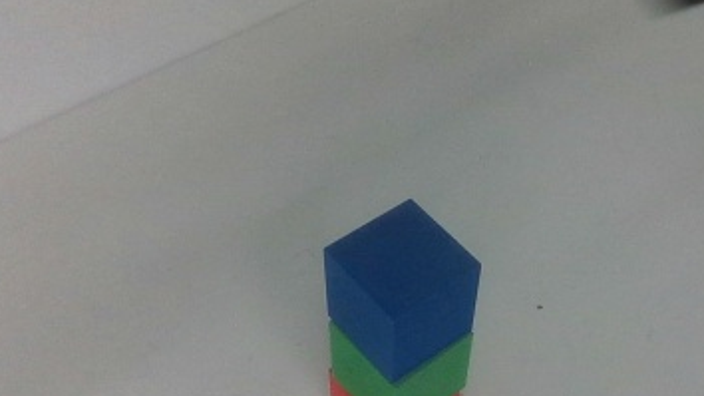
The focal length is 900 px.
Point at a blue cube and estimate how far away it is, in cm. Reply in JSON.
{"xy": [402, 273], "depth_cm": 38.8}
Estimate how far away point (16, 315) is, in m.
0.547
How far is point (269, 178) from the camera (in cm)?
62.1
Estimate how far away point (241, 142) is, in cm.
64.0
